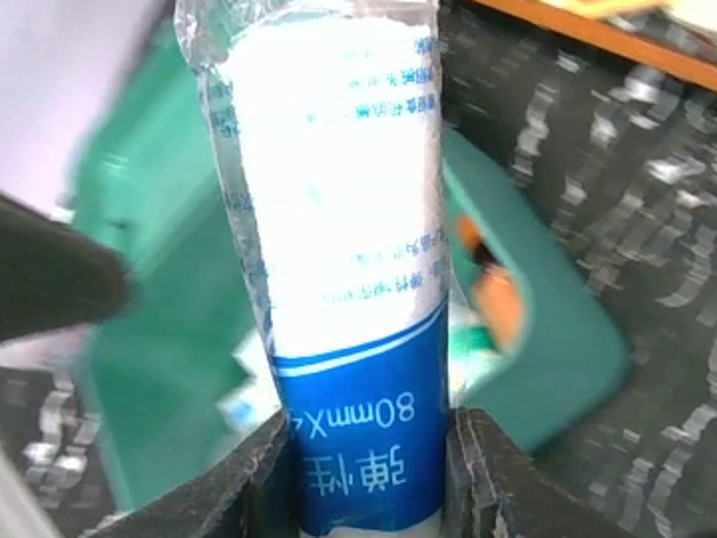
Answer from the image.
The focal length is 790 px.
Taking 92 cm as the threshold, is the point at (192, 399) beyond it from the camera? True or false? false
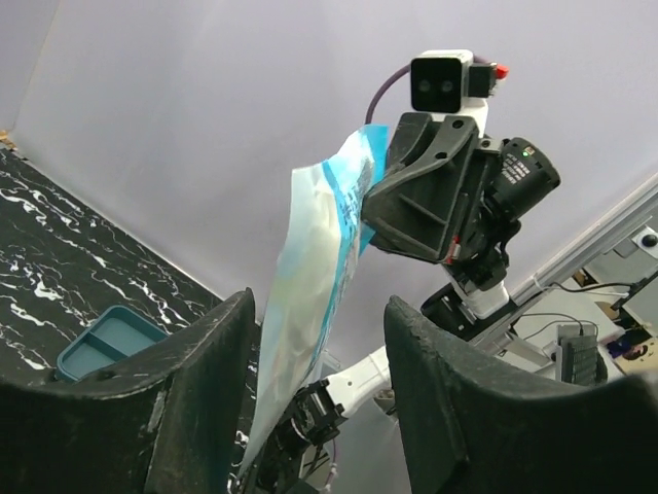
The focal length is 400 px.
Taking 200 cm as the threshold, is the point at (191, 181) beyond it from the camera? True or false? false
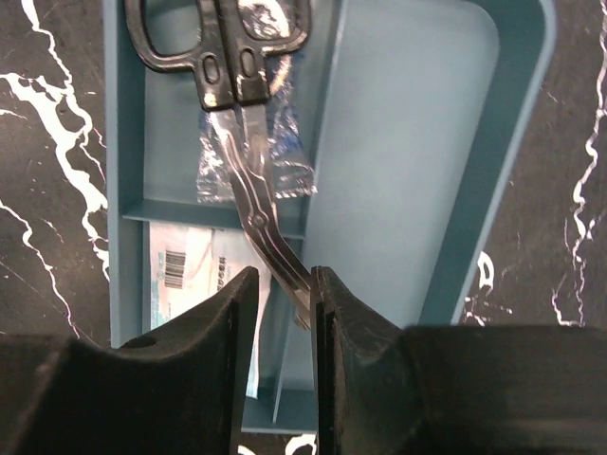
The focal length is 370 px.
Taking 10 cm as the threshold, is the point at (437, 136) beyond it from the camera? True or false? true
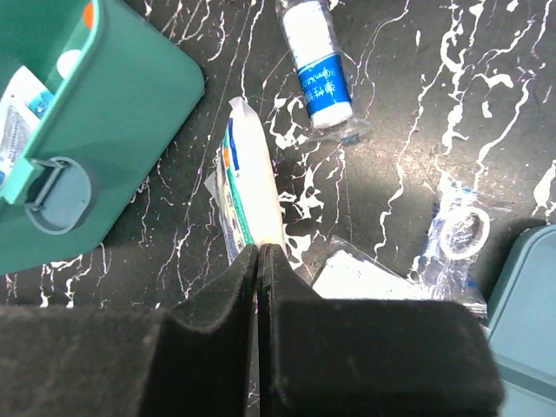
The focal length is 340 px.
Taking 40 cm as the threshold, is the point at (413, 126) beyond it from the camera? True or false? false
